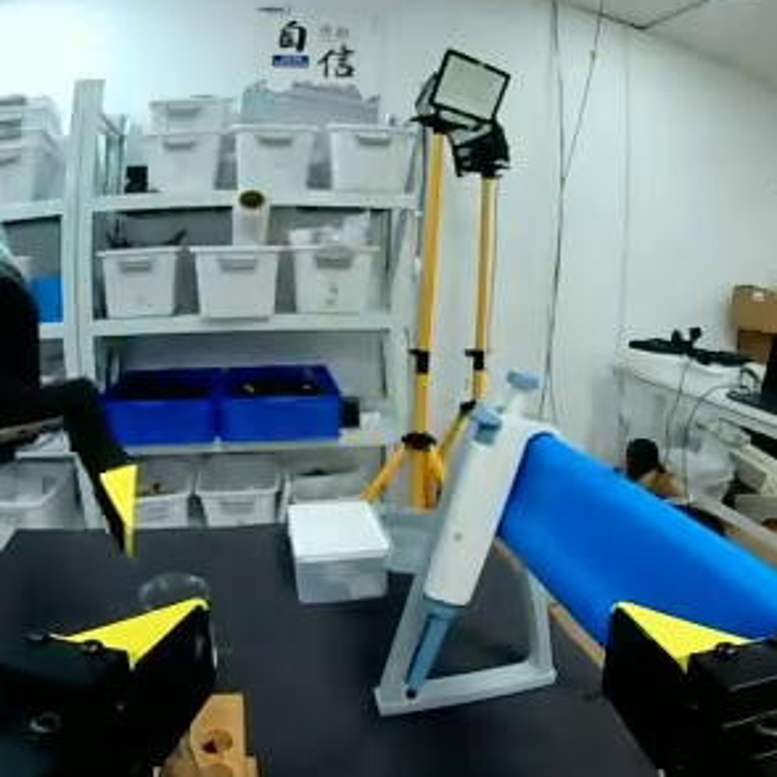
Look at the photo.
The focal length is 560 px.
<question>The pale box located at (342, 551) is how far from the camera?
(A) 102 centimeters (B) 311 centimeters (C) 59 centimeters (D) 178 centimeters</question>
<answer>C</answer>
<question>What gripper opening do I need for the pale box located at (342, 551)?
(A) 21 centimeters (B) 11 centimeters</question>
<answer>B</answer>
<question>Range to the pipette located at (461, 514)?
(A) 16 centimeters (B) 11 centimeters (C) 32 centimeters (D) 22 centimeters</question>
<answer>C</answer>
